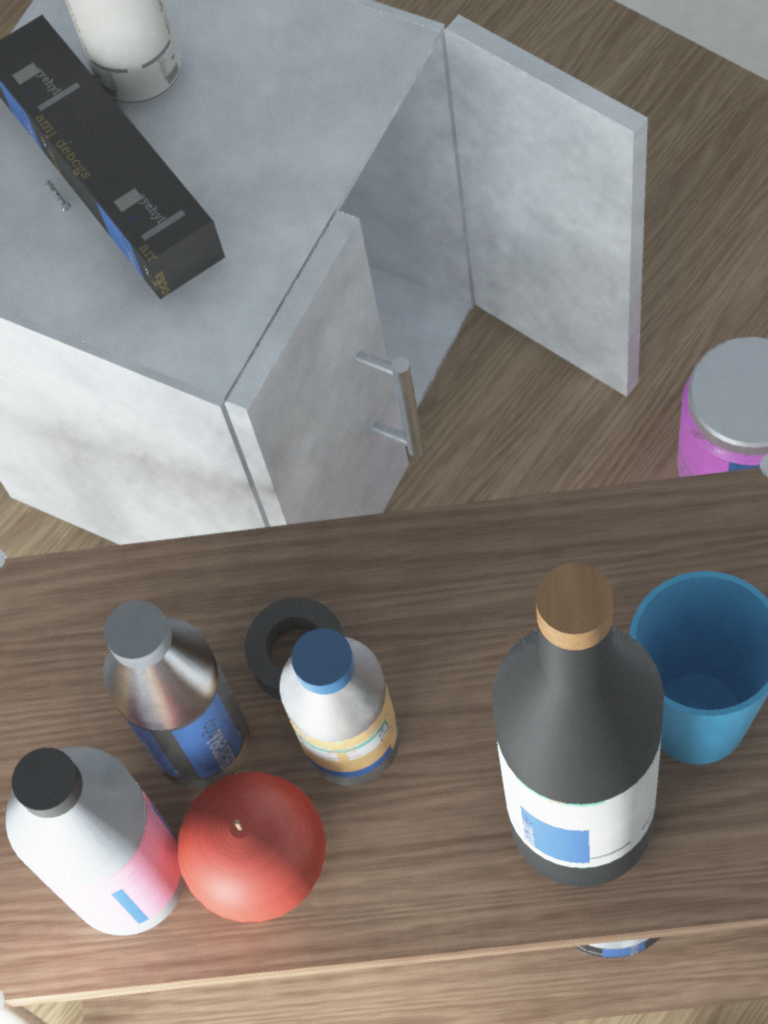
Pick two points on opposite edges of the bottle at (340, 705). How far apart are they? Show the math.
True size ≈ 5.1 cm
Opposite edges: (291, 722), (387, 690)
Size in pixels = √((387 − 291)² + (722 − 690)²) = 101 px
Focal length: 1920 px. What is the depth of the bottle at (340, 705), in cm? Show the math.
Depth = focal length × true size ÷ size in pixels = 1920 × 5.1 ÷ 101 = 97.0 cm
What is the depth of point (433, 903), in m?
1.006
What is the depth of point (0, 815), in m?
1.051
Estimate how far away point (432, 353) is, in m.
1.399
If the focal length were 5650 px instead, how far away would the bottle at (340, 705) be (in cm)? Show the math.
Depth = focal length × true size ÷ size in pixels = 5650 × 5.1 ÷ 101 = 285.3 cm
